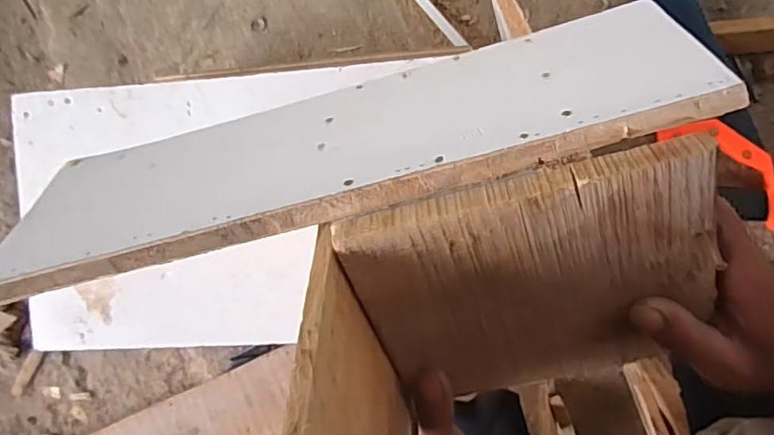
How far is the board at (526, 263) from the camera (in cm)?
30.6
